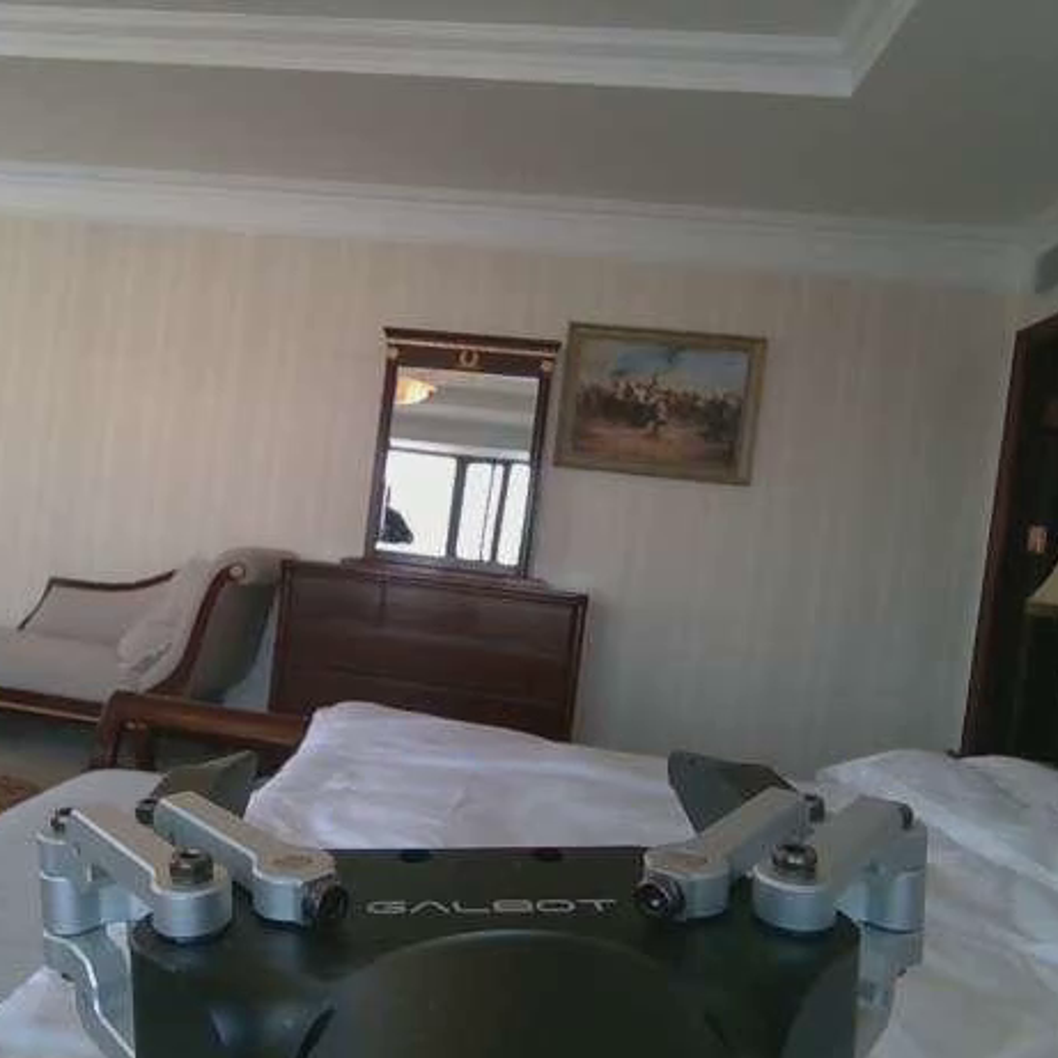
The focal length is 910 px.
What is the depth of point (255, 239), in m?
3.963
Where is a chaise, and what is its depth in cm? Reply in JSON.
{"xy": [177, 632], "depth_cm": 329.5}
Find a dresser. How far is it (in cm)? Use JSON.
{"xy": [473, 648], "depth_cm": 335.0}
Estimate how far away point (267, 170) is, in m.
3.810
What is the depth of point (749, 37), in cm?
269.3
